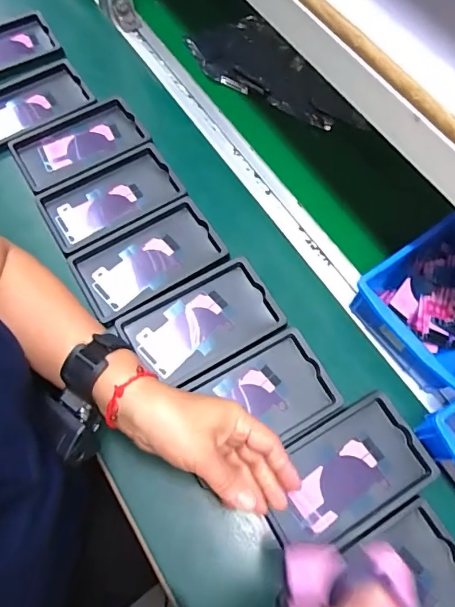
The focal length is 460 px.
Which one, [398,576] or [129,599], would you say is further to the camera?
[129,599]

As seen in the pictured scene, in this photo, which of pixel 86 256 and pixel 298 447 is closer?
pixel 298 447

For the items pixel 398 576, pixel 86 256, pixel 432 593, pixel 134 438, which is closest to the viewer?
pixel 398 576

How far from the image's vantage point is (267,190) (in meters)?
0.57

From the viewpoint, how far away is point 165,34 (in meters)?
0.66

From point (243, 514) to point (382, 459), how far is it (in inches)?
5.60

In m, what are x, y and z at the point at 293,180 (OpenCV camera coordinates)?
(0.084, -0.159, 0.588)

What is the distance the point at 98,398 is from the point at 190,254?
0.687ft

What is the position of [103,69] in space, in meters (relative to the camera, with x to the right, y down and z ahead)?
(-0.185, -0.349, 0.663)

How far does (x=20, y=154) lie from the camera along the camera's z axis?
55.4 centimetres

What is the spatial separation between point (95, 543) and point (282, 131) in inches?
22.97

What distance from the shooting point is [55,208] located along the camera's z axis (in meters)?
0.53

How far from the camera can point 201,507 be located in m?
0.44

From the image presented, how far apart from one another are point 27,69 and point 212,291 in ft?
1.37

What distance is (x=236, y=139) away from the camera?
591 mm

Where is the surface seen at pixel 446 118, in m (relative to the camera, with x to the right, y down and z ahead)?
(0.156, -0.132, 0.328)

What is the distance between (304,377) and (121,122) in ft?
1.28

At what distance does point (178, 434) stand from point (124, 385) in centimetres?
5.7

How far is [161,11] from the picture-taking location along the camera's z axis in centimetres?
66.8

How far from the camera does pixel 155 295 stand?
1.607ft

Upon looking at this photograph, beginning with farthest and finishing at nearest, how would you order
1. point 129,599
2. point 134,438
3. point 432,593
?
point 129,599
point 432,593
point 134,438

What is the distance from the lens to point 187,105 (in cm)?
61.8

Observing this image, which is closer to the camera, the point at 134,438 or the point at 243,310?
the point at 134,438
